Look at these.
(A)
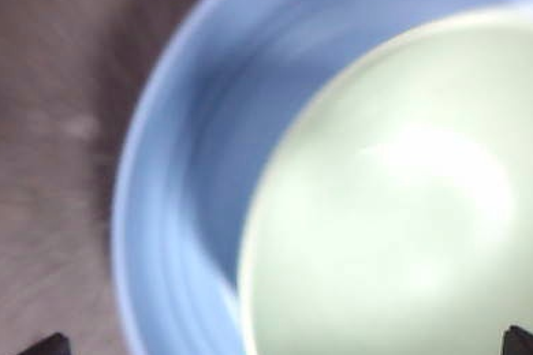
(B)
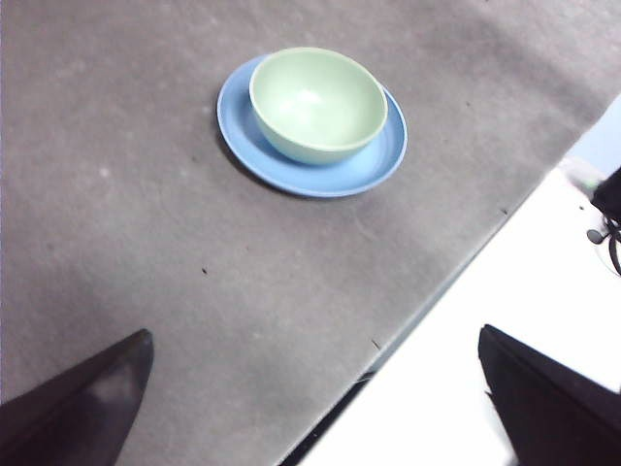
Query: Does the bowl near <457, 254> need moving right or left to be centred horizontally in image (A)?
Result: left
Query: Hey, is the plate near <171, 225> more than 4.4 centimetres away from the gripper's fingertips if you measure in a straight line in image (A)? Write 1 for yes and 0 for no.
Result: 1
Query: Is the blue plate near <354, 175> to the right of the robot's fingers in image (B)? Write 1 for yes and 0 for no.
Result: 1
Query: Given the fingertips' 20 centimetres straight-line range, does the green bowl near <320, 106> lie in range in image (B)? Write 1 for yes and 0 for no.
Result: 0
